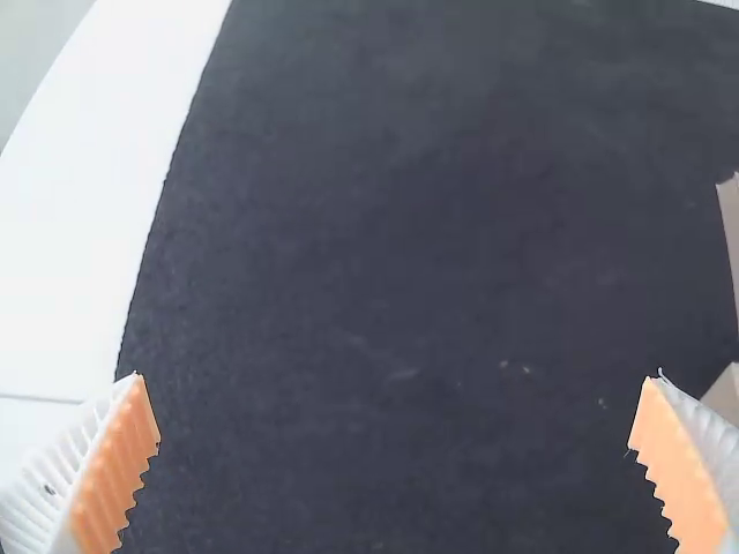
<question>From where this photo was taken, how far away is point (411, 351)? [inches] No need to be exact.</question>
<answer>roughly 18 in</answer>
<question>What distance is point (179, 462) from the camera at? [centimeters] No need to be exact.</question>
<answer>roughly 40 cm</answer>
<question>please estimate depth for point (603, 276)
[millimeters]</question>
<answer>roughly 485 mm</answer>
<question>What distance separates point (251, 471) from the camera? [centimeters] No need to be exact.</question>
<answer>roughly 40 cm</answer>
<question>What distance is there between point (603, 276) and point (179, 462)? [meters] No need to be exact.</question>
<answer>roughly 0.35 m</answer>
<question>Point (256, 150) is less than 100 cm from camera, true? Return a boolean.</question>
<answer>true</answer>
